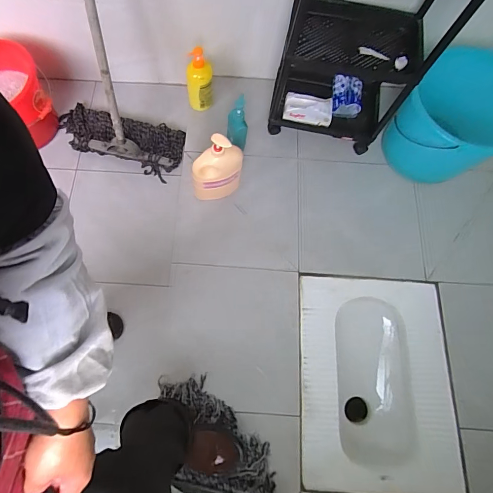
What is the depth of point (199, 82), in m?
1.169
